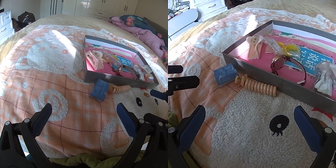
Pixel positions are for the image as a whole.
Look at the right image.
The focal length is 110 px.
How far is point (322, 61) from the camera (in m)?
0.211
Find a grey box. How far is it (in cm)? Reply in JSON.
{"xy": [295, 87], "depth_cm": 15.0}
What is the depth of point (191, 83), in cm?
13.8
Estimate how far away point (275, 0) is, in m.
0.873
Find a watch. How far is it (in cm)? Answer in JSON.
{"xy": [278, 63], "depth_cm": 20.9}
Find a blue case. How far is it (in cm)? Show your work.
Position in the image: (224, 74)
Edges: (215, 79), (235, 70)
Apparent size = √((235 - 215)² + (79 - 70)²) = 22 px
Real size ≈ 4.1 cm
Depth = focal length · real size / apparent size = 110 · 4.1 / 22 = 20.5 cm
